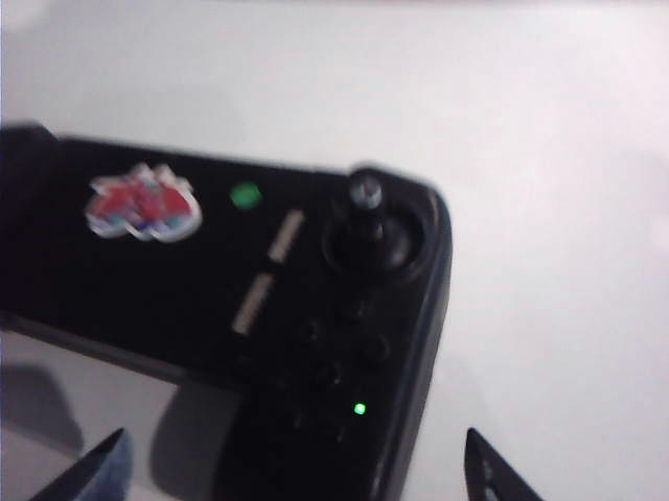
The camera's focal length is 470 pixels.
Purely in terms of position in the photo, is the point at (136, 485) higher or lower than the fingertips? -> Lower.
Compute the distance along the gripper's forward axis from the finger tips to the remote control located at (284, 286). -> 1.9 in forward.
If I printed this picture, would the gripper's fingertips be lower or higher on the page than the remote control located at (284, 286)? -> Lower.
